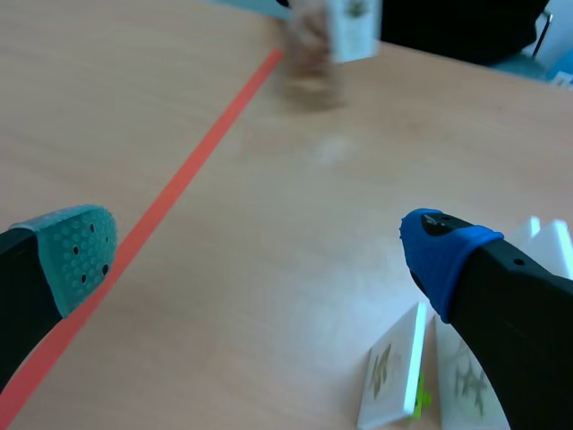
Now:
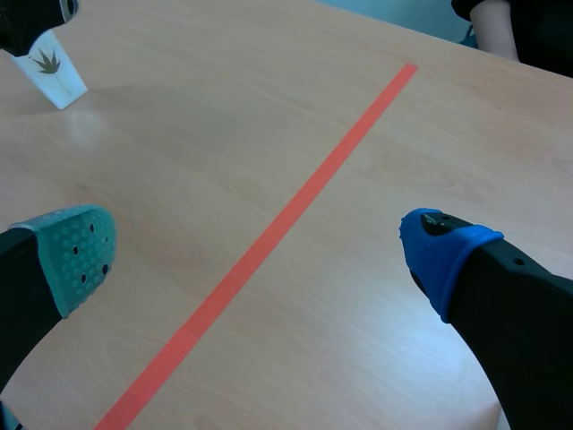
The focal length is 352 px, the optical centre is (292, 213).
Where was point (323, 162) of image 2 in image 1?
[192, 152]
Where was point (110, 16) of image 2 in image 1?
out of view
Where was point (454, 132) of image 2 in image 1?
[320, 110]
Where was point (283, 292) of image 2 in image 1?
[155, 288]
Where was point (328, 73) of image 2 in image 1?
[195, 64]
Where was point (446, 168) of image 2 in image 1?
[314, 144]
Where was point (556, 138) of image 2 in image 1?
[410, 107]
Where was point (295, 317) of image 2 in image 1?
[169, 311]
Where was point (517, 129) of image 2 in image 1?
[377, 102]
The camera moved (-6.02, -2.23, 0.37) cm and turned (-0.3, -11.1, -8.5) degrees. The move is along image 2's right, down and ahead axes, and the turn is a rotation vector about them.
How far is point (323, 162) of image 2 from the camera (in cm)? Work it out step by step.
Same point in image 1: (192, 152)
Lens distortion: small
With the camera's turn undone = (192, 152) rotated by (0.3, 11.1, 8.5) degrees = (272, 143)
Parallax in x = 272 − 323 = -51 px
Pixels from centre = 272 − 292 = -20 px
Depth = (focal length × move right − pixels from centre × move ahead) ÷ parallax = (352 × (-6.02) − (-20) × 0.37) ÷ (-51) = (-2119.04 − (-7.4)) ÷ (-51) = -2111.64 ÷ (-51) = 41.4 cm
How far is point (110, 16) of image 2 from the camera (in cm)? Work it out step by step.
Same point in image 1: out of view, so can't triangulate
Estimated depth ≈ 61.0 cm
